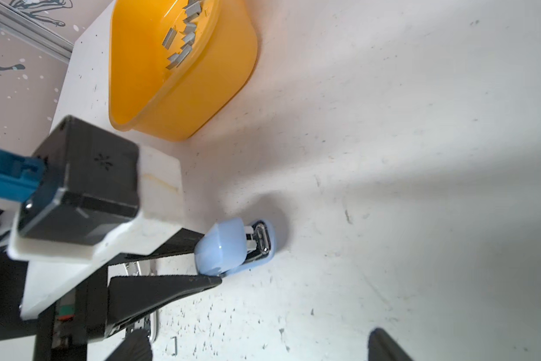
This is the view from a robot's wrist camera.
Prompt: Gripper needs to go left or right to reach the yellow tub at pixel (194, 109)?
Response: Left

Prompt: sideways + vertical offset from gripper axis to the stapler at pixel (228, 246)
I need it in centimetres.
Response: Left: 1.6 centimetres, then down: 2.8 centimetres

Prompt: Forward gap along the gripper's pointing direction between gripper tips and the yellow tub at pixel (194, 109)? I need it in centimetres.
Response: 20.3 centimetres

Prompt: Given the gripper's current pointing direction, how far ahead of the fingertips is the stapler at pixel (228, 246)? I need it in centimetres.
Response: 7.8 centimetres

